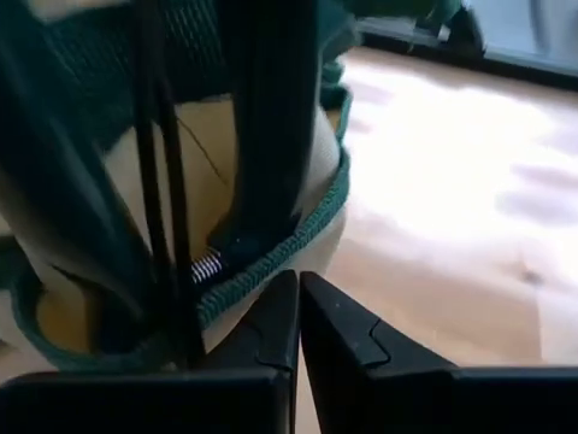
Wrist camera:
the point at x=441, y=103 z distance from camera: 33.6 cm
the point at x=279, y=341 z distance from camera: 6.5 cm
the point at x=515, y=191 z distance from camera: 26.8 cm
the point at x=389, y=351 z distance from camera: 6.3 cm
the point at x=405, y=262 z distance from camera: 21.8 cm
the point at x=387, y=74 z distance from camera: 36.1 cm
